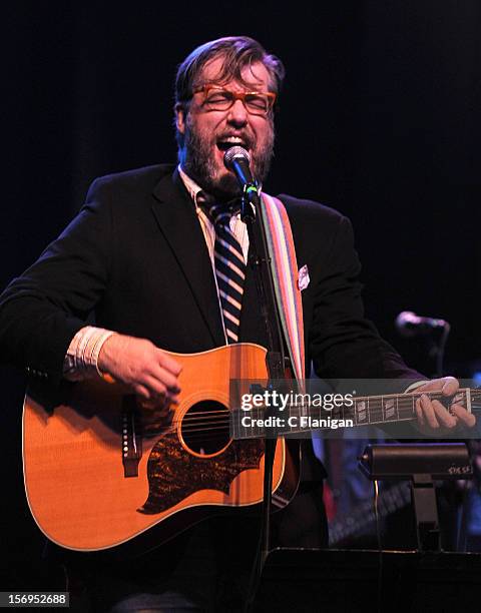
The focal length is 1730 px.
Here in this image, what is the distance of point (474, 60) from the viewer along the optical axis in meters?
9.57

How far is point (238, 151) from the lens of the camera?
18.6 feet

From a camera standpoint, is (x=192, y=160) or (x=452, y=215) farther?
(x=452, y=215)

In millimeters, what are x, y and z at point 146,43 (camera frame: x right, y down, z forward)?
(-464, -1303, 8547)

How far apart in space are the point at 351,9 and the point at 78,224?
347cm

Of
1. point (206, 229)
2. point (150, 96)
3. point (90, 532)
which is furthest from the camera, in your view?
point (150, 96)

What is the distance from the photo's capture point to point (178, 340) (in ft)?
19.6

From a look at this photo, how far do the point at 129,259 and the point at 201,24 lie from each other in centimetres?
288

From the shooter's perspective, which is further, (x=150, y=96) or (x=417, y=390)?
(x=150, y=96)

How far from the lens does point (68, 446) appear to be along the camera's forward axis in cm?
549

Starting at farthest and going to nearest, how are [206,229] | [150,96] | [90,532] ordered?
[150,96] > [206,229] > [90,532]

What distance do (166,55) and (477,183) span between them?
6.78ft

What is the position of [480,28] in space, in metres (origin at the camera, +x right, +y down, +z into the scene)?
(1.34, -1.55, 9.61)

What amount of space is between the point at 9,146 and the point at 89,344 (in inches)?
102

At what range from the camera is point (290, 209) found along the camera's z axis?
6.77m

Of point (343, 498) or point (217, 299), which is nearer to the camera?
point (217, 299)

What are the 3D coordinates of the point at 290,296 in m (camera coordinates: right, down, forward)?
(0.18, -0.03, 6.27)

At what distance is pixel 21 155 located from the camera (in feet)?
25.9

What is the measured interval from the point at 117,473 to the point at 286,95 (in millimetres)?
4163

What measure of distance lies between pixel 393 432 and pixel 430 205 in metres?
4.10

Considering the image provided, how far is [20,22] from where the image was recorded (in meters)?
8.00

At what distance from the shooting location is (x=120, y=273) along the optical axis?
617 centimetres

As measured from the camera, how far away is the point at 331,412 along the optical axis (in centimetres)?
555
